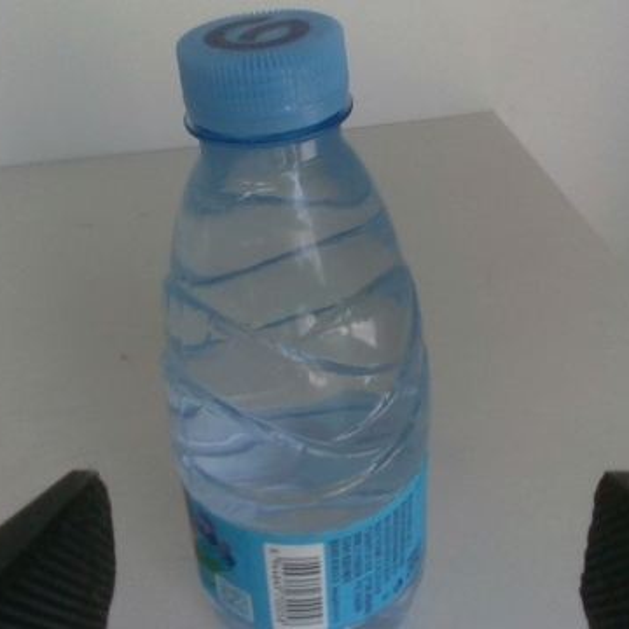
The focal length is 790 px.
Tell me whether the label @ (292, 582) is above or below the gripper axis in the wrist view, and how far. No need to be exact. Down 57 millimetres.
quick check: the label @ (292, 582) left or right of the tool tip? Left.
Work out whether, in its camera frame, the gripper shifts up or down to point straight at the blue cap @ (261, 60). Up.
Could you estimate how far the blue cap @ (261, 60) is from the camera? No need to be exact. 136 millimetres.
